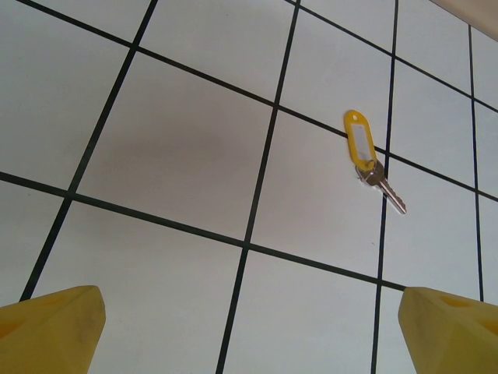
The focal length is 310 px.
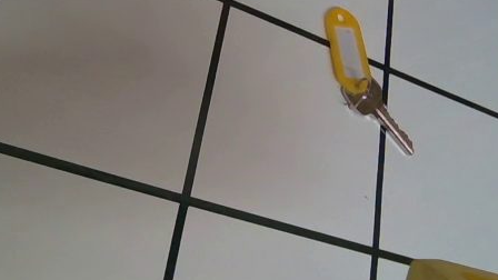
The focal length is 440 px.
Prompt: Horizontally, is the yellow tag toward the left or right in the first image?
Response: right

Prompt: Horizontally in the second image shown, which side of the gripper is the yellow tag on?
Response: right

